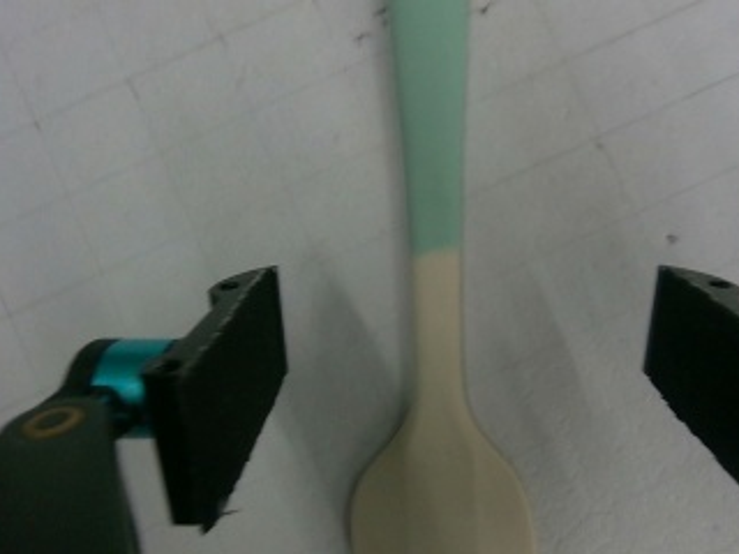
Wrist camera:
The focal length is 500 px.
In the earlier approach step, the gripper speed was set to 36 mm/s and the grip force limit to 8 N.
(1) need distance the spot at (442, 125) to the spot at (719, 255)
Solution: 2.8in
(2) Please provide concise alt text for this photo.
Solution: Two-tone spoon between dark gripper jaws
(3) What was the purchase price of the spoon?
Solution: The price of the spoon cannot be determined from the photo.
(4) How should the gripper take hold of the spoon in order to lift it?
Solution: Close gently around its narrow handle.
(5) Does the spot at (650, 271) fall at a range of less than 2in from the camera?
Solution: nope
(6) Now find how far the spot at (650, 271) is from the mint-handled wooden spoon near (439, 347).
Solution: 2.0in
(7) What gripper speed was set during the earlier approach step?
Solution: The gripper speed was set to 36 mm/s.
